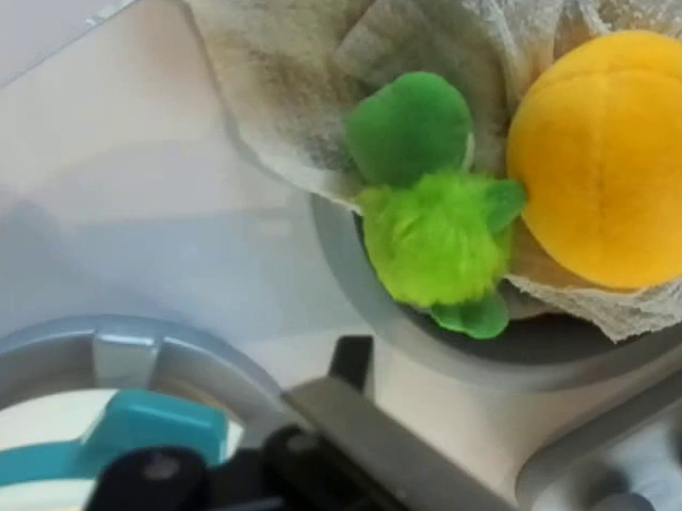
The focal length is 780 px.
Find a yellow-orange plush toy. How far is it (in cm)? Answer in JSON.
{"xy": [628, 139], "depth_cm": 17.6}
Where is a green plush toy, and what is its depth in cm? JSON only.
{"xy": [438, 211], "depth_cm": 18.7}
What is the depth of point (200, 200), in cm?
23.2
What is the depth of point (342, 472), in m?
0.10
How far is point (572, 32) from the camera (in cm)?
19.9
